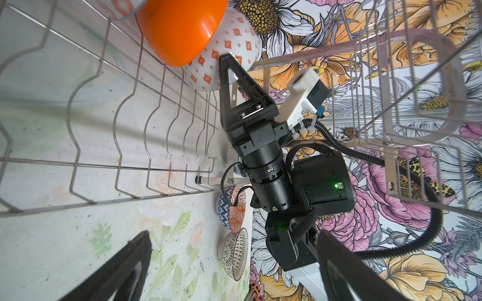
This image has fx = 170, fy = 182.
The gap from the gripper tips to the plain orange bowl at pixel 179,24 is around 6.6 in.
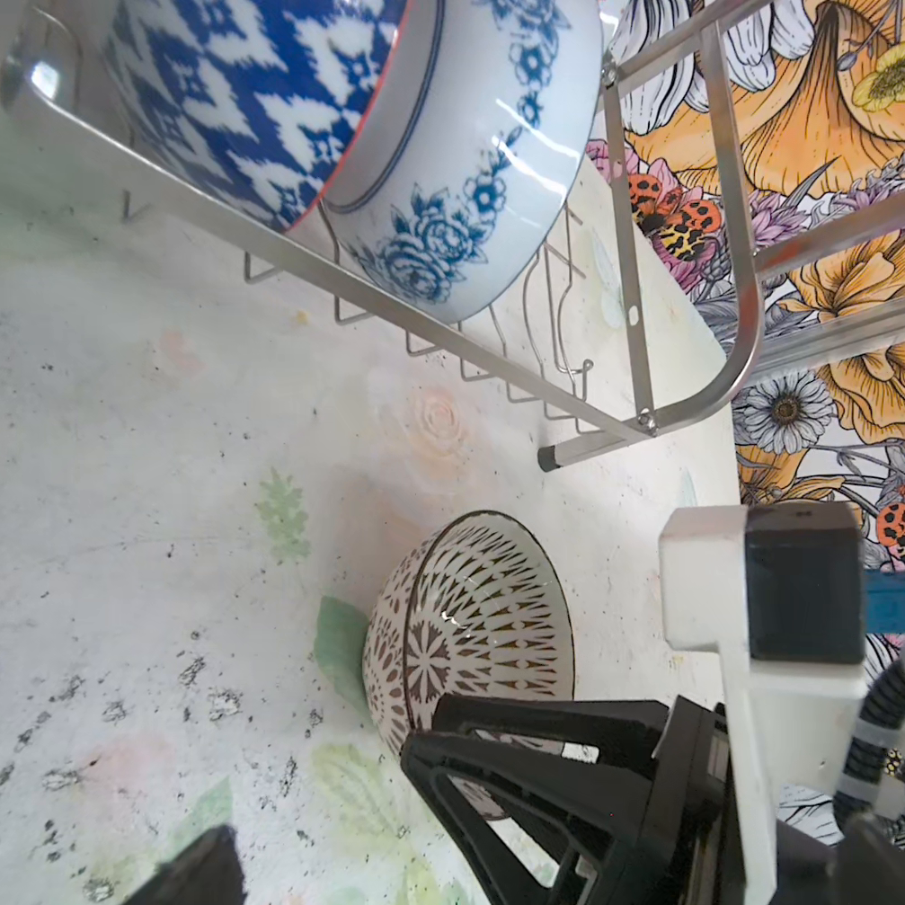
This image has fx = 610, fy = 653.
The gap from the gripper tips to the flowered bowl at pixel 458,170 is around 6.5 in.
